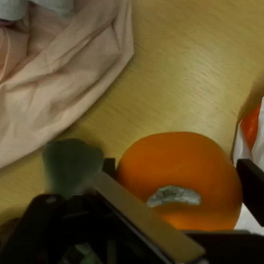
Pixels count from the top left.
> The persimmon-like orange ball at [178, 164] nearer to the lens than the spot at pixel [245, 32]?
yes
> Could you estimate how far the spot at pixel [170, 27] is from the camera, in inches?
Maybe 11.6 in.
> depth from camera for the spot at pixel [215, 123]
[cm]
The spot at pixel [215, 123] sits about 30.6 cm away.
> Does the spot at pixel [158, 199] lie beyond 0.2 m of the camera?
no
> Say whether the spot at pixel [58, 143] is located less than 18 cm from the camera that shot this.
no
